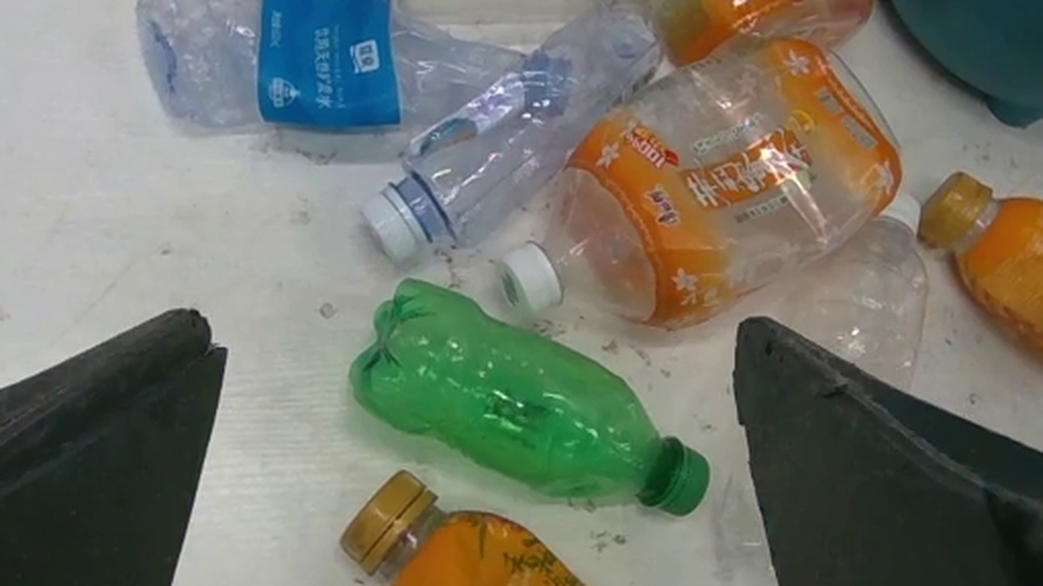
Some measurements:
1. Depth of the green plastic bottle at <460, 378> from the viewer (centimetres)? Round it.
approx. 35 cm
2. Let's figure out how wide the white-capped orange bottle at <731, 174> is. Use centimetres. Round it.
approx. 10 cm
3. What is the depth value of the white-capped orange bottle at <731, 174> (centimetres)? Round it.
approx. 40 cm
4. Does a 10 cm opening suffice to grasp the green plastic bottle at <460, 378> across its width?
yes
